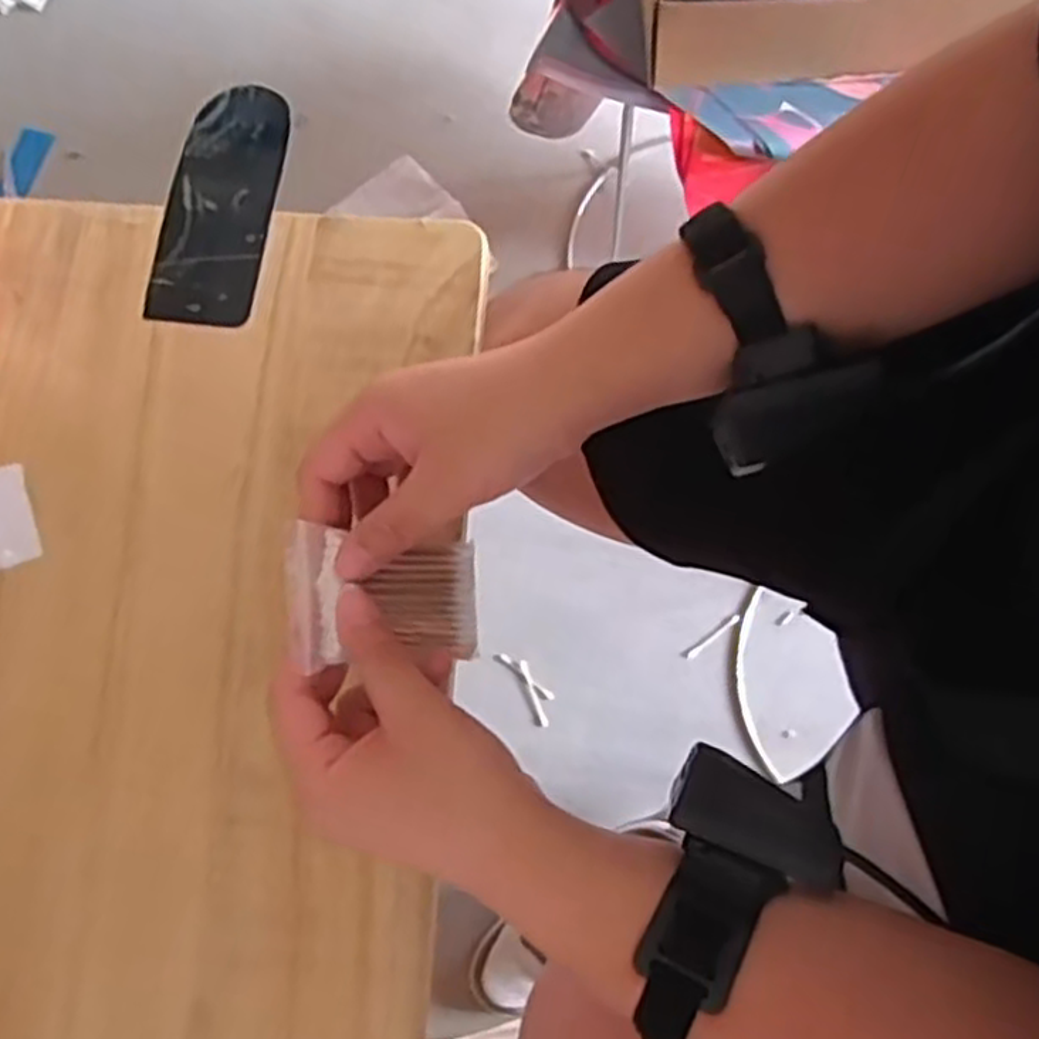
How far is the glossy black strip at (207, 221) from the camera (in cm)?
54.1
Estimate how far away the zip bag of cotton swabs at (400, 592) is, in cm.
41.7
